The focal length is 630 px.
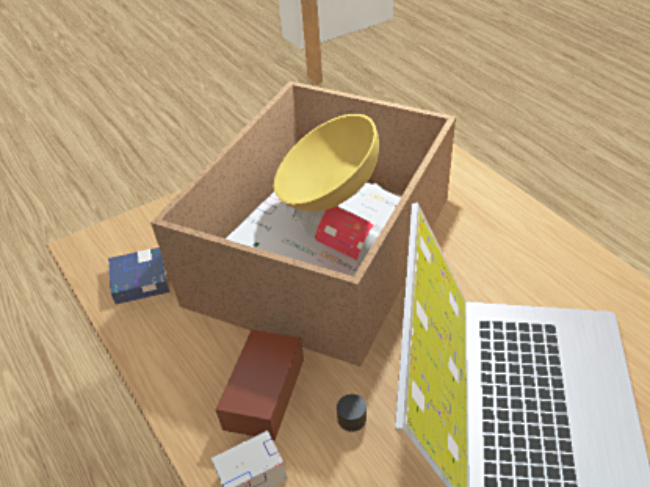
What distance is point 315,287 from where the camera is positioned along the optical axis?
801 mm

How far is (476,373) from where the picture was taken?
84.0 centimetres

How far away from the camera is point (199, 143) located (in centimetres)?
247.1

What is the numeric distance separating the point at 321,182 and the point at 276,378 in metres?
0.332

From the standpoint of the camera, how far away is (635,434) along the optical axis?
755mm

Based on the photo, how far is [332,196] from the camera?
87.7 centimetres

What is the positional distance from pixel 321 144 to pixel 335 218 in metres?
0.134

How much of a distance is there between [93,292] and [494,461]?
25.82 inches

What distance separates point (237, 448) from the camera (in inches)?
29.37

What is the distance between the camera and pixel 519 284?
972mm

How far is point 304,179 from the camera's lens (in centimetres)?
100.4

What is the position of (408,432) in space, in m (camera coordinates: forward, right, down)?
(0.591, 0.080, 0.182)

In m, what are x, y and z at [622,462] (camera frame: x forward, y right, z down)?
(0.729, 0.365, 0.268)

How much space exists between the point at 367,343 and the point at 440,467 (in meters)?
0.256

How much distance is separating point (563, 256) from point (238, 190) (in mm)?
540

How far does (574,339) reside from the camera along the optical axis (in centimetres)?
87.1

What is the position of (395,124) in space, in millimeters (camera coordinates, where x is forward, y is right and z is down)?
(1069, 120, -200)
